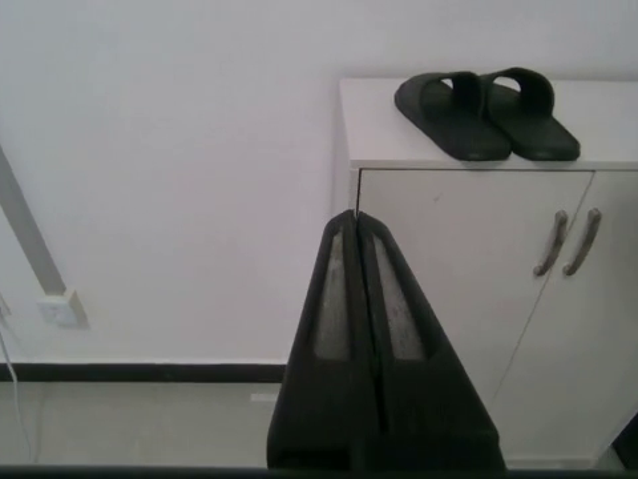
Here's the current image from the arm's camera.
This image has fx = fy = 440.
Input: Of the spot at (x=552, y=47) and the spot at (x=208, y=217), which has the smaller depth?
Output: the spot at (x=552, y=47)
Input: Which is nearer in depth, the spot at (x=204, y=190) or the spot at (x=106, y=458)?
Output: the spot at (x=204, y=190)
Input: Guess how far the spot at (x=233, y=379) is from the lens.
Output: approximately 92.8 centimeters
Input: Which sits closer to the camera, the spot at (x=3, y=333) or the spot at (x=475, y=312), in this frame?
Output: the spot at (x=475, y=312)
